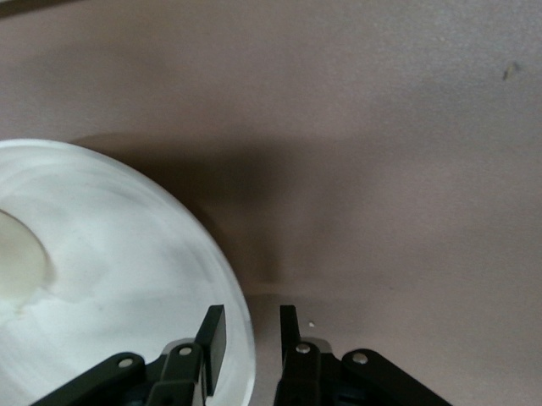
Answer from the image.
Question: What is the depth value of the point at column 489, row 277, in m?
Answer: approx. 0.150 m

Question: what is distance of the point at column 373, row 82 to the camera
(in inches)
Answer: approx. 5.3 in

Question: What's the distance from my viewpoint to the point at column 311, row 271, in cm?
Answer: approx. 16.5 cm

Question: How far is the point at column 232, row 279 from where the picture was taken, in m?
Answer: approx. 0.158 m

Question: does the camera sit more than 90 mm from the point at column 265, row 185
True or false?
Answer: true

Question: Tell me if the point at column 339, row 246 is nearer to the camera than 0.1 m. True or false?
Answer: false

